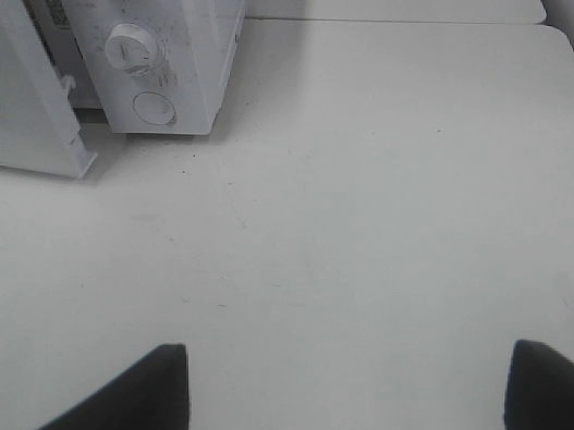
To center the gripper's aim on the small round button at pixel (132, 49), which vertical direction in the camera picture?
up

How far forward along the gripper's pointing direction does the small round button at pixel (132, 49) sit relative to the gripper's fingertips? Say it as you would aloud.
fourteen inches

How far to the left or right of where the gripper is pointing is the small round button at pixel (132, 49)? Say it as you would aloud.
left six inches

